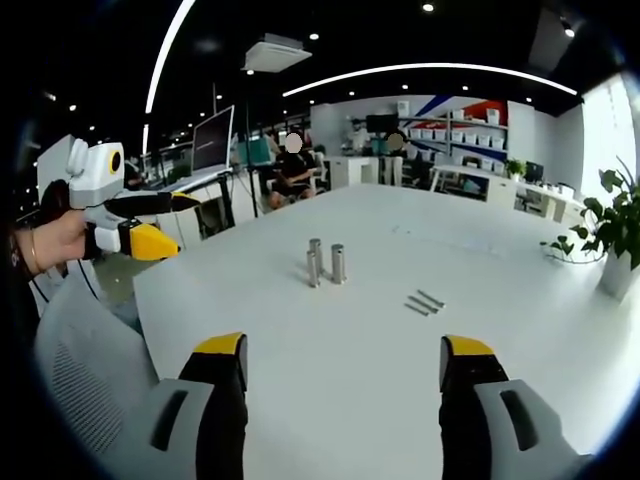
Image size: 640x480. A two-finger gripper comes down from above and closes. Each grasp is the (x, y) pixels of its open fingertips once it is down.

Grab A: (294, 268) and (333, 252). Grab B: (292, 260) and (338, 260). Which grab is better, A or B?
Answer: A

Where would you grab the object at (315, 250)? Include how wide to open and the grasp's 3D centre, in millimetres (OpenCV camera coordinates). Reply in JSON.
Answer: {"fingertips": [[303, 260], [323, 262]], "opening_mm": 36, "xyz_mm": [-32, 29, 350]}

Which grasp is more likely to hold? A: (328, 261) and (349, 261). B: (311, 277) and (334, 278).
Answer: A

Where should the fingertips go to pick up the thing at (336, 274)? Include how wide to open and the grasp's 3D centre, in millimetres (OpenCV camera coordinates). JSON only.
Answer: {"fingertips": [[325, 265], [350, 262]], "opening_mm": 40, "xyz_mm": [8, 32, 340]}

